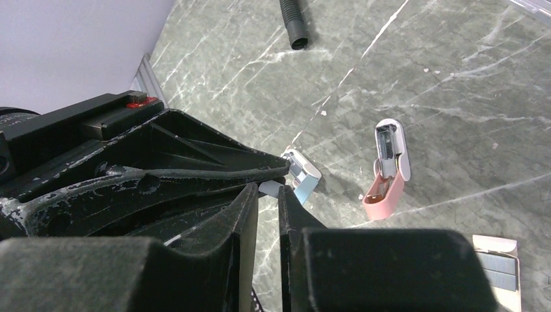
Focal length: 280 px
> Which has the larger depth value, the point at 272,68 or the point at 457,239?
I'd go with the point at 272,68.
> Distance from camera: which is greater, the point at 446,40 or the point at 190,41?
The point at 190,41 lies farther out.
> How far off is the point at 232,249 from whoever took this picture in cm?
Somewhere near 7.0 centimeters.
> Which of these two is further from the camera: the point at 329,112, the point at 246,35?
The point at 246,35 is further away.
> how far apart the point at 246,35 and the point at 329,112
Use cm.
Best guess: 22.0 centimeters.
